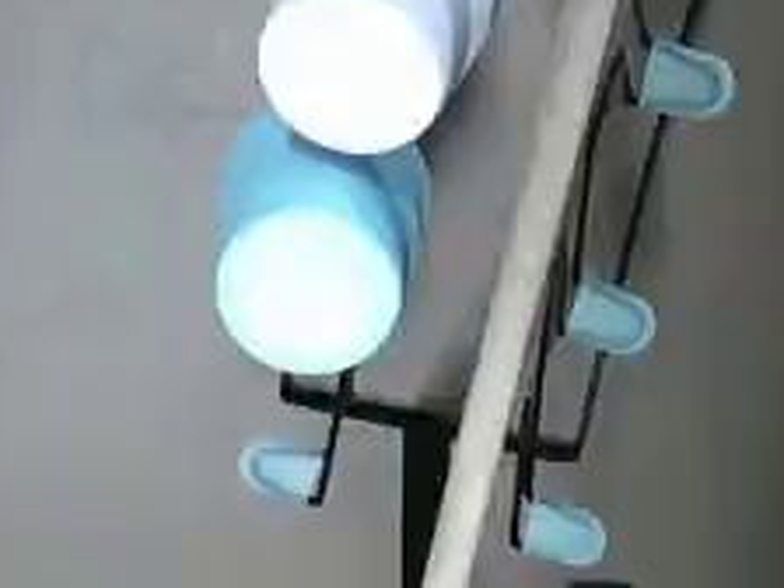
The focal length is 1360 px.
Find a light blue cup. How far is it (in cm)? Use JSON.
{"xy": [320, 225], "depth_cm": 40.6}
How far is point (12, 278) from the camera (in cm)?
59.9
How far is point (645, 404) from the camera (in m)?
0.58
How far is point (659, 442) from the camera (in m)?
0.58
